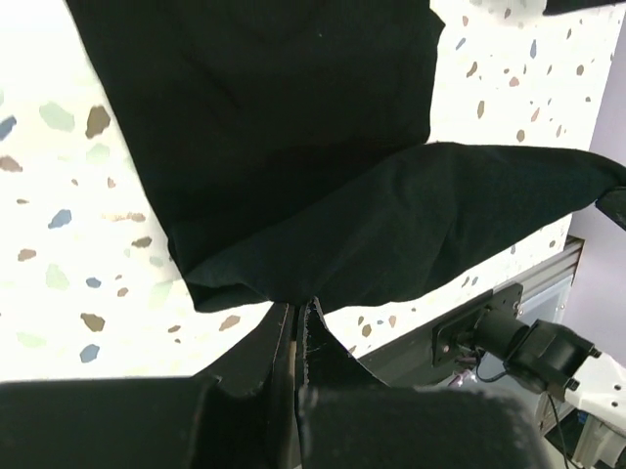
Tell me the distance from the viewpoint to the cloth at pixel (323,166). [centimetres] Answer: That's 32.4 centimetres.
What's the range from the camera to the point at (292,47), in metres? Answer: It's roughly 0.272 metres from the lens.
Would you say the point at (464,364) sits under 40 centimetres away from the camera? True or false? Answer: False
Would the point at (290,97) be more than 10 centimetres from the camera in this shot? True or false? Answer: True
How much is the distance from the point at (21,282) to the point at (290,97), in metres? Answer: My estimate is 0.218 metres.
